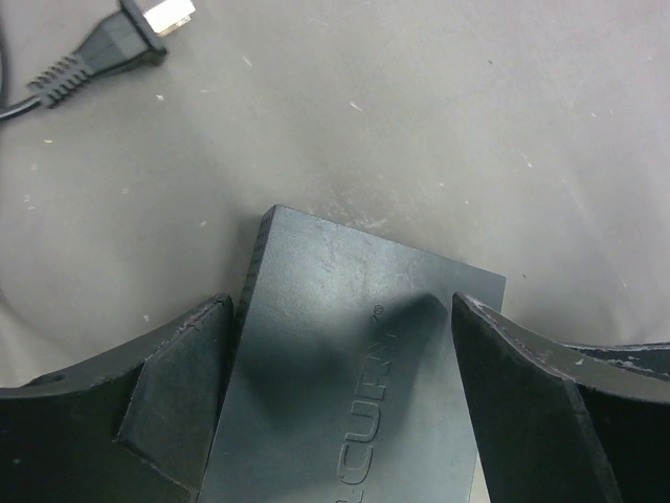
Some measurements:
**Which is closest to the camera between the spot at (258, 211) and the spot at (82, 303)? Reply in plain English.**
Going with the spot at (82, 303).

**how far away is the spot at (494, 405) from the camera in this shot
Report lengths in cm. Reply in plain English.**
Depth: 10.5 centimeters.

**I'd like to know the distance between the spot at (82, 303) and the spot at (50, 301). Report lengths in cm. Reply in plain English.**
Roughly 0.9 centimeters in a straight line.

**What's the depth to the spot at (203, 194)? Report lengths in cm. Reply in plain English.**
Somewhere near 15.4 centimeters.

